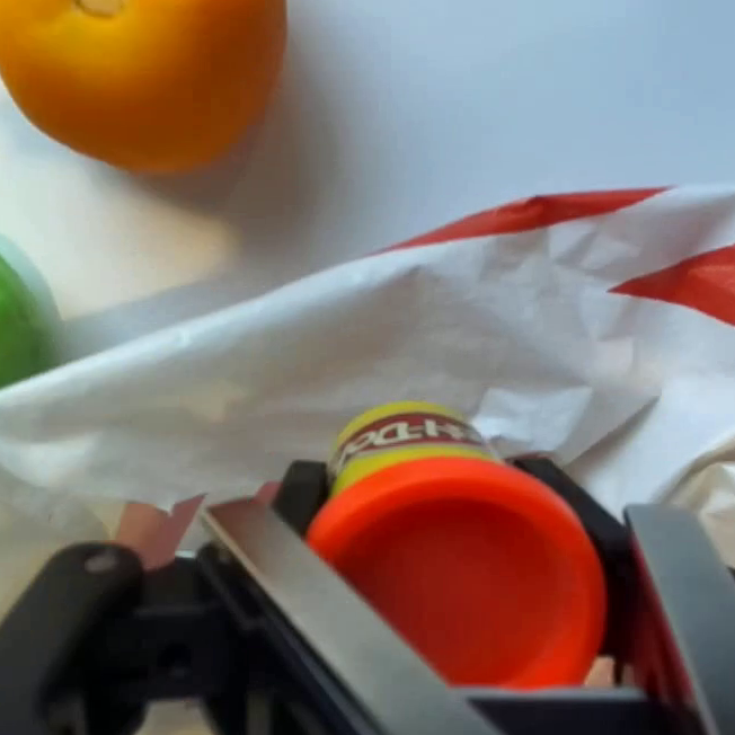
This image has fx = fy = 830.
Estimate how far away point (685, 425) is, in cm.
21.5
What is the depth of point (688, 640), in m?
0.089
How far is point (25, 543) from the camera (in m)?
0.185
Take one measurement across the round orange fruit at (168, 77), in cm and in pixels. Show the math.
Real size ~ 7.0 cm
Edge pixels: (1, 77), (279, 77)
Size in pixels = 279 - 1 = 278 px
